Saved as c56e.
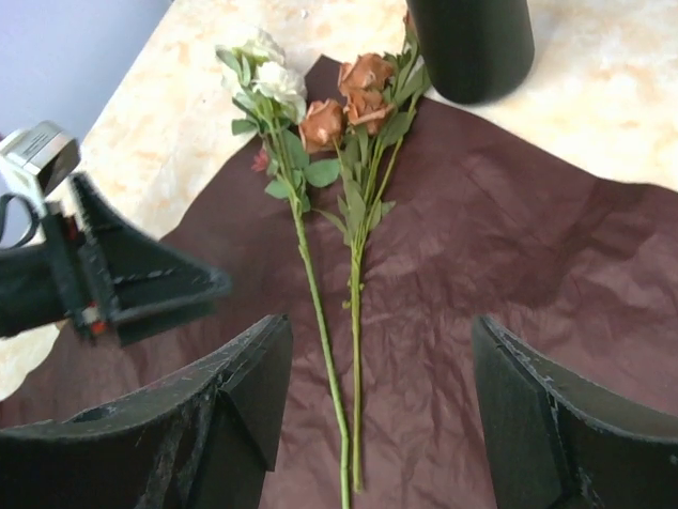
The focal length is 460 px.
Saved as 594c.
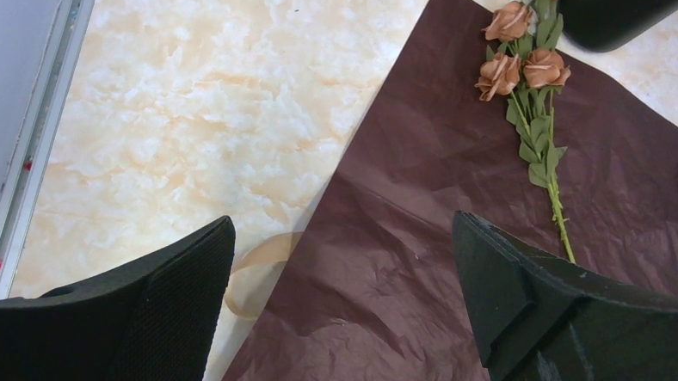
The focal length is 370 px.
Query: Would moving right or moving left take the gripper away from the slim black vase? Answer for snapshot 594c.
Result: left
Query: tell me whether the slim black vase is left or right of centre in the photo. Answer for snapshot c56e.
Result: right
